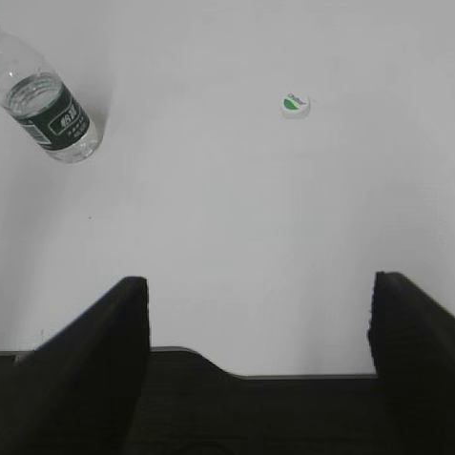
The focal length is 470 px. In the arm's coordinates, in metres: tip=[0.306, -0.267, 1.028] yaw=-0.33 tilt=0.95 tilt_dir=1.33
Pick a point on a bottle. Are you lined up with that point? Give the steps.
Bottle: pixel (16, 73)
Going straight down, the gripper lands at: (302, 420)
Gap right in the image ≈ -0.230 m
Gap up in the image ≈ 0.279 m
Image right, in the arm's axes = (cos(yaw), sin(yaw)) = (cos(-0.33), sin(-0.33)) = (0.946, -0.324)
Image up, in the arm's axes = (-sin(yaw), cos(yaw)) = (0.324, 0.946)
Move = gap right × image right + gap up × image up = -0.230 × (0.946, -0.324) + 0.279 × (0.324, 0.946) = (-0.127, 0.338) m
Goal = tip + move = (0.306, -0.267) + (-0.127, 0.338) = (0.179, 0.071) m
Distance to move = √((-0.127)² + 0.338²) = 0.361 m
Lined up (within 0.02 m)? 0.361 ≥ 0.02, so no
